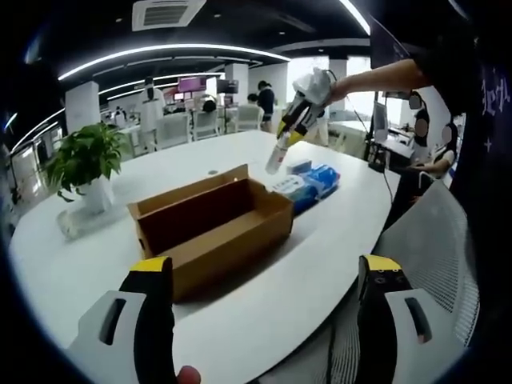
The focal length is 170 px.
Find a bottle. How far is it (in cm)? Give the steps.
Location: (280, 151)
Edges: (269, 173), (288, 132)
Apparent size = sqrt((288 - 269)^2 + (173 - 132)^2) = 45 px
Physical size: about 12.0 cm
Distance from the camera = focal length * physical size / apparent size = 170 * 12.0 / 45 = 45.3 cm
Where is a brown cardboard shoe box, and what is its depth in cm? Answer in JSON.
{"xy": [216, 224], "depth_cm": 39.5}
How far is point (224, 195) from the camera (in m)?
0.393
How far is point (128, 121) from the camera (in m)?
3.740
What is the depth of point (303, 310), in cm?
21.6
